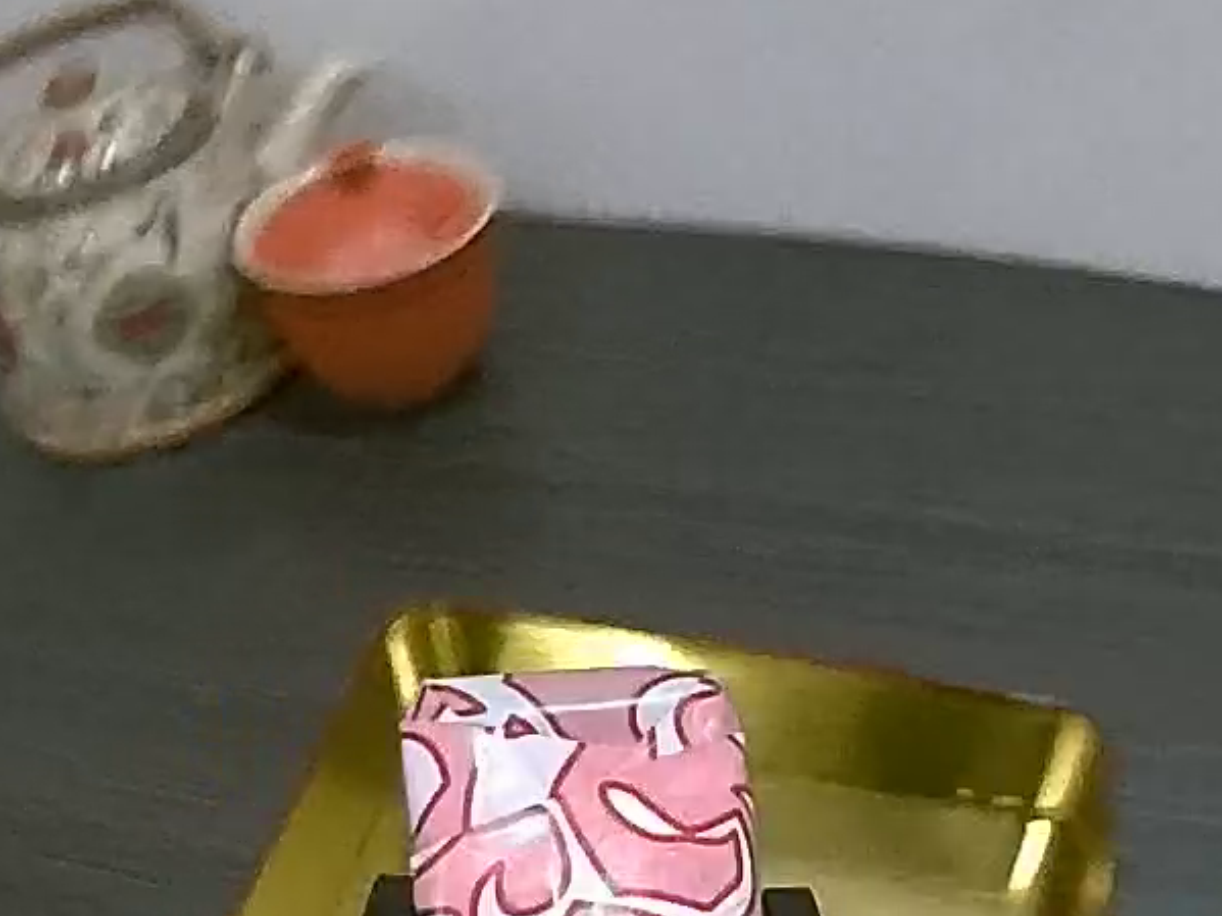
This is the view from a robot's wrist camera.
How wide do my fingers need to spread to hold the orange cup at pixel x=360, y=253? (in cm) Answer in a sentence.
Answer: The width across the orange cup at pixel x=360, y=253 works out to 8.3cm.
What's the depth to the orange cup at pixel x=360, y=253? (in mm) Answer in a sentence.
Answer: The range from the camera to the orange cup at pixel x=360, y=253 is 384mm.
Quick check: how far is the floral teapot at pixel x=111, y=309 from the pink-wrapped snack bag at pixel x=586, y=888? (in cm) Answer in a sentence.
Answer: In the real scene, the floral teapot at pixel x=111, y=309 and the pink-wrapped snack bag at pixel x=586, y=888 are separated by 34.8cm, point to point.
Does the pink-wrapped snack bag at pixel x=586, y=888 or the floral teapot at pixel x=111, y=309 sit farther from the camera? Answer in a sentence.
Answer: Between the pink-wrapped snack bag at pixel x=586, y=888 and the floral teapot at pixel x=111, y=309, the more distant from the lens is the floral teapot.
